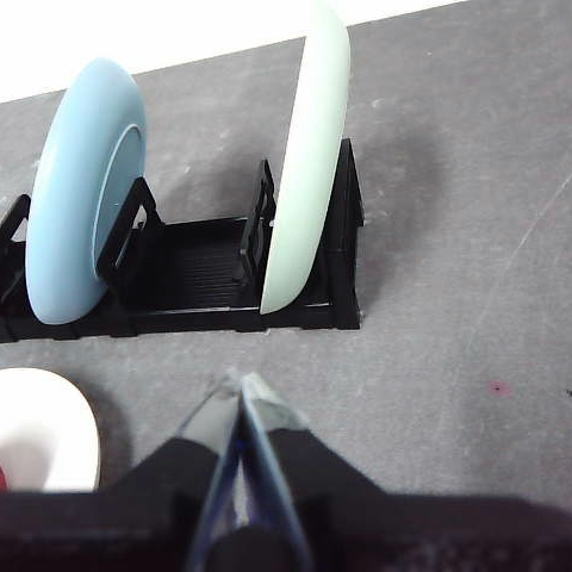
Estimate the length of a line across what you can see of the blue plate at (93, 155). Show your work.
Actual size ~ 18.3 cm
Opposite edges: (44, 322), (121, 68)
Size in pixels = sqrt((121 - 44)**2 + (322 - 68)**2) = 265 px
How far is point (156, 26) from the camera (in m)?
0.740
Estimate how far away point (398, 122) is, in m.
0.527
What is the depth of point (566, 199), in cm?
40.0
